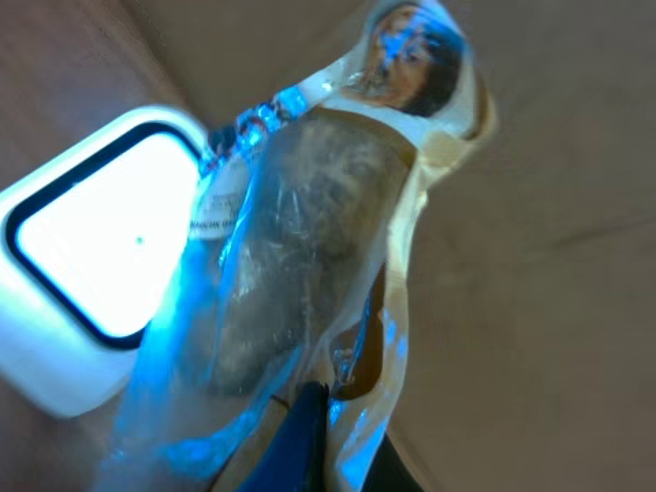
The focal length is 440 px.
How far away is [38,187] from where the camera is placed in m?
0.17

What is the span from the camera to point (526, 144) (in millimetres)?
197

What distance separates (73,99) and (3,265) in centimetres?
13.6

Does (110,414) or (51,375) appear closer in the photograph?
(51,375)

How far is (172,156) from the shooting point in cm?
19.6

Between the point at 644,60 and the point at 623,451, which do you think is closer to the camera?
the point at 644,60

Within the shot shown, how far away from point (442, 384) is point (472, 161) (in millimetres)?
161

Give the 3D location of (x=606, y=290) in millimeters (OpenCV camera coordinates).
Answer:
(132, 21, 205)

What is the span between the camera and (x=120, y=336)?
182mm

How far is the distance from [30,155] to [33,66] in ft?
0.18

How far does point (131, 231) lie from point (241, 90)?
142mm

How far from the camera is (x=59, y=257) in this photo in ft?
0.58

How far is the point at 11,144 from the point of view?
23.6 centimetres

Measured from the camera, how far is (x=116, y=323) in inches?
7.18

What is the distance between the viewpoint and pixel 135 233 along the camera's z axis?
188 millimetres

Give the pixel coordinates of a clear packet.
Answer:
(301, 274)

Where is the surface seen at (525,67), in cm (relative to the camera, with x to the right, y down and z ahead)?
(8.3, -7.5, 18.3)

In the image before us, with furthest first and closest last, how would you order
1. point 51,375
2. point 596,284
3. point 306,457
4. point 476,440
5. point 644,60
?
1. point 476,440
2. point 596,284
3. point 51,375
4. point 644,60
5. point 306,457
